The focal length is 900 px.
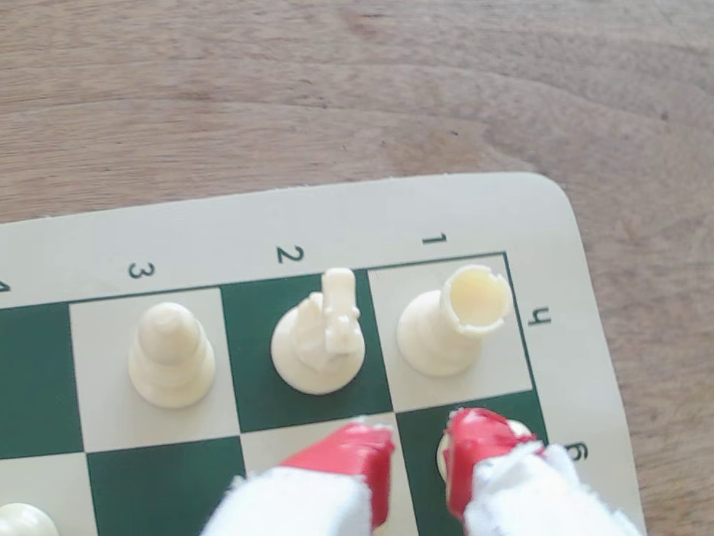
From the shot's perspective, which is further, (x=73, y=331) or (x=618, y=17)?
(x=618, y=17)

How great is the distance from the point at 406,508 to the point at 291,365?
0.04m

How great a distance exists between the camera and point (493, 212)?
0.24 meters

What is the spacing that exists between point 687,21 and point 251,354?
7.42 inches

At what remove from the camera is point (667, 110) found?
0.877ft

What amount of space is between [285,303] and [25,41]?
0.11 m

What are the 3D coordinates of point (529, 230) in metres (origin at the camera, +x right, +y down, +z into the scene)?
(0.047, -0.010, 0.241)

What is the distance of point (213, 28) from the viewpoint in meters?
0.25

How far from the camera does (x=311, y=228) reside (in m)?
0.23

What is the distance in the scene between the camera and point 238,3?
0.25 m

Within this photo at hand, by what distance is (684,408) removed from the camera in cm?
23.2

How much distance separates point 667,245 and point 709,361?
0.04 m

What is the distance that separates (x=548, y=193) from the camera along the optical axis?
0.25 metres

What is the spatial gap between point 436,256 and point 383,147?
34 millimetres

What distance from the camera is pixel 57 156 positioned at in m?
0.23

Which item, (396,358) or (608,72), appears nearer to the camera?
(396,358)

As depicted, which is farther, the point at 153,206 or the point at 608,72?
the point at 608,72

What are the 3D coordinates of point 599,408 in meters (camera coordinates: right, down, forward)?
(0.063, 0.037, 0.226)

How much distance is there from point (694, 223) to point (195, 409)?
15.4 centimetres

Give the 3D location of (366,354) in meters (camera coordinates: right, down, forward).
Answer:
(0.002, 0.021, 0.221)

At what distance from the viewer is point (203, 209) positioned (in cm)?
22.7
